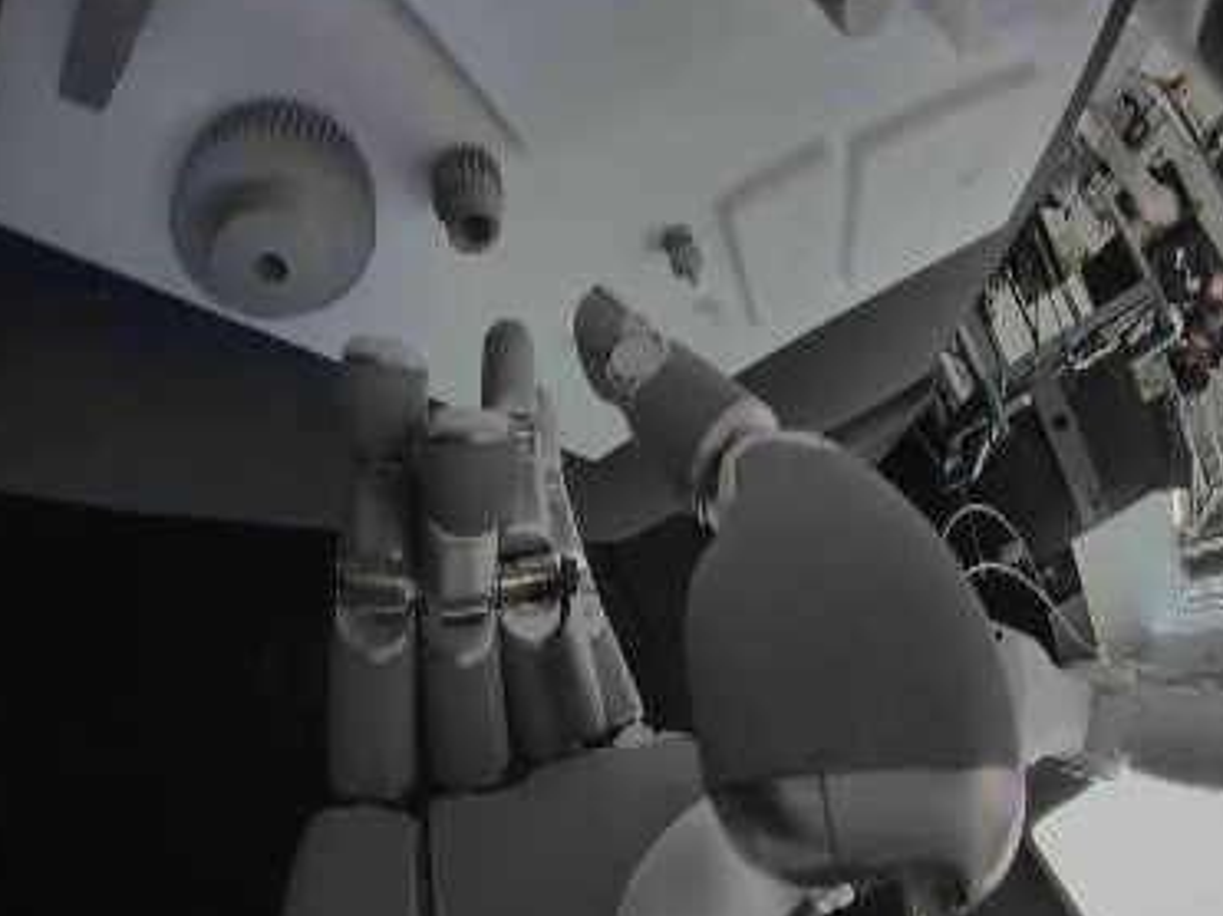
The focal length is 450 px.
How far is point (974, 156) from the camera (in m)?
0.180
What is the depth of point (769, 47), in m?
0.108
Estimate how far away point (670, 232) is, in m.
0.179
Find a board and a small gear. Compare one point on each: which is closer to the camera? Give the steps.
Board: at (568, 24), depth ≈ 8.3 cm
Small gear: at (469, 189), depth ≈ 10.8 cm
Comparison: 8.3 < 10.8
Answer: board
